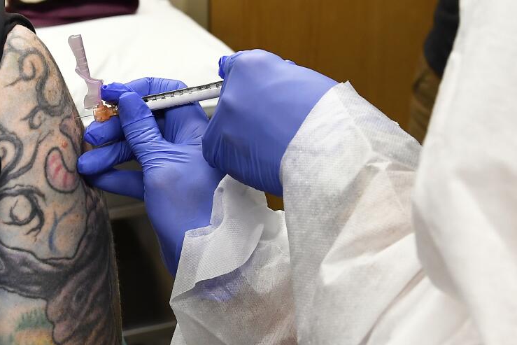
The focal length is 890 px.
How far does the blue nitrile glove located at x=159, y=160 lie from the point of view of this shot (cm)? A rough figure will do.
63
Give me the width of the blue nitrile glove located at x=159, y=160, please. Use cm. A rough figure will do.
9
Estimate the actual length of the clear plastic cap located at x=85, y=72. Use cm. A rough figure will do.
5
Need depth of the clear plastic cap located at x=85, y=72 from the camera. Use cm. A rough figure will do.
63
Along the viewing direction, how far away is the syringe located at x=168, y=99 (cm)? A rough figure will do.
65
